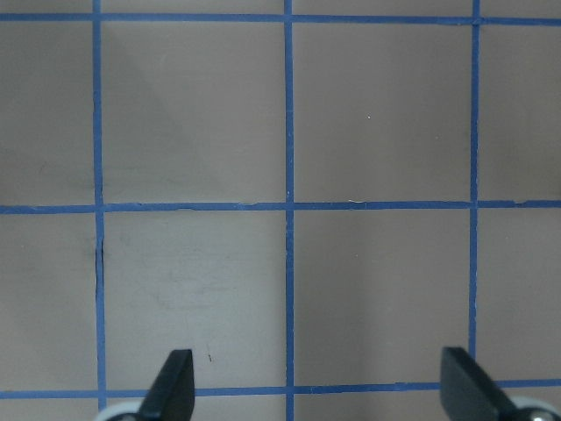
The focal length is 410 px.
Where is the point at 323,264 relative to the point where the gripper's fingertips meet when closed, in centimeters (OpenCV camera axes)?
(3.9, 1.2, 36.3)

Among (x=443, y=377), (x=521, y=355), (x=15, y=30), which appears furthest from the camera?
(x=521, y=355)

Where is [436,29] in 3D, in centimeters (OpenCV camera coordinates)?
(19.6, -23.3, 52.3)

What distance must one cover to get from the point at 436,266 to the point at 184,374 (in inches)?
18.08

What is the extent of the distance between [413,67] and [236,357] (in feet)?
1.43

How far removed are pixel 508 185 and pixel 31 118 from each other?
2.022ft

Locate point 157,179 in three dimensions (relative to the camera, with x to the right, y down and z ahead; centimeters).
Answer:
(-16.1, -3.8, 51.3)

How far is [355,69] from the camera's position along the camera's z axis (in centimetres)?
52.0

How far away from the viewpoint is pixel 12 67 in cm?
50.3

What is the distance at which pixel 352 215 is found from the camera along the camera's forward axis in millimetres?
524

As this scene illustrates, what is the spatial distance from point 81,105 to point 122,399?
376 millimetres

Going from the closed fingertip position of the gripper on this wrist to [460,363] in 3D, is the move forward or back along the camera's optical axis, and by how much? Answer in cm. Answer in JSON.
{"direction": "back", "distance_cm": 3.0}

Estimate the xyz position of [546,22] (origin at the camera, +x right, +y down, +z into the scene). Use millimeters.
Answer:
(344, -246, 529)

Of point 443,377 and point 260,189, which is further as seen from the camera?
point 260,189

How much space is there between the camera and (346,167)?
52.2 centimetres

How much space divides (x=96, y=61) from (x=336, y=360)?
0.49 meters

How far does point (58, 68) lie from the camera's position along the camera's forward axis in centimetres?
50.5

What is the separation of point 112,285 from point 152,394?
440 mm

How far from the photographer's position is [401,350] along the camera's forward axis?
52.9 cm

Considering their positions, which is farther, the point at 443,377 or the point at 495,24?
the point at 495,24

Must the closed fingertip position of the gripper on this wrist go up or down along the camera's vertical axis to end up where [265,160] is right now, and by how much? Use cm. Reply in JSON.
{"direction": "up", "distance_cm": 12.1}

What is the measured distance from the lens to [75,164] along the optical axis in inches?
20.03

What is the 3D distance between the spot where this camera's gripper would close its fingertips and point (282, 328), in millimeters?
375

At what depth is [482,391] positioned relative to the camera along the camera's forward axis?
0.377ft

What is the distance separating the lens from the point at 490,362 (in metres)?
0.53

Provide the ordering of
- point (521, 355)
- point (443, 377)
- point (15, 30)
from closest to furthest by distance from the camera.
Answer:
point (443, 377) < point (15, 30) < point (521, 355)
